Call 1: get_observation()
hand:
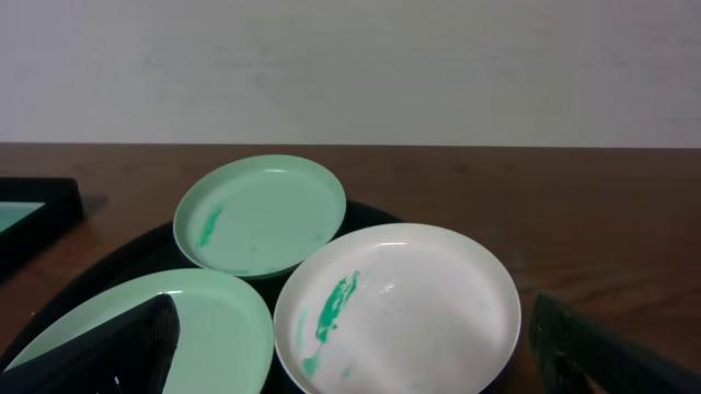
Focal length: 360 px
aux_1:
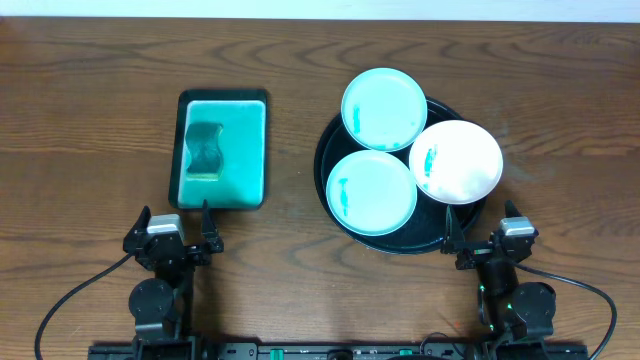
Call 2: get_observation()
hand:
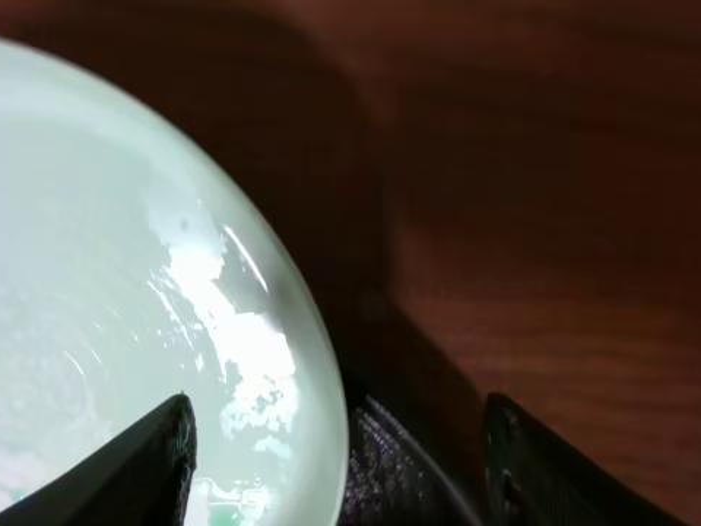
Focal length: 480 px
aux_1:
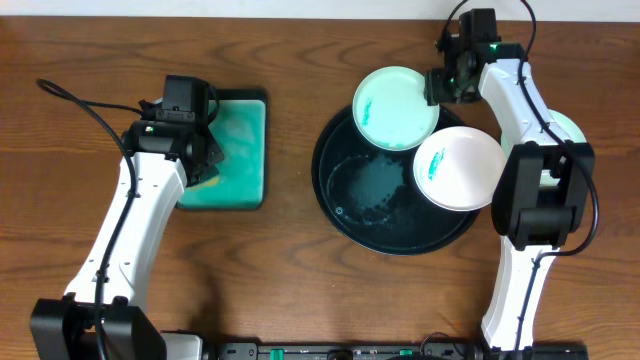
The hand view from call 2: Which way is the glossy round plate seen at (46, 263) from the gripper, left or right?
Left.

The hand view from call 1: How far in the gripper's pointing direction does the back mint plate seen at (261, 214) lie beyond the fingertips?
The back mint plate seen at (261, 214) is 287 millimetres ahead.

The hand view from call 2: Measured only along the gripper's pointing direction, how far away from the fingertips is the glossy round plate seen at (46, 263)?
About 64 millimetres.

